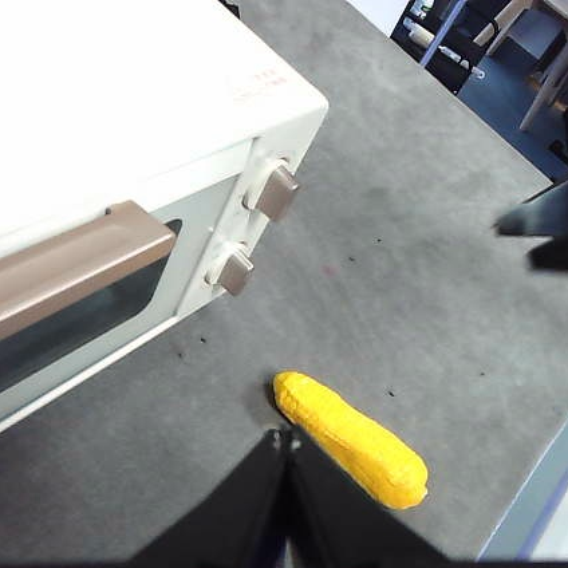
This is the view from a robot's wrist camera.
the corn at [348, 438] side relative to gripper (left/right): right
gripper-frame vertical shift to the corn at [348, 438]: down 15.7 centimeters
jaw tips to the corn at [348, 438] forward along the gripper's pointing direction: 26.9 centimeters
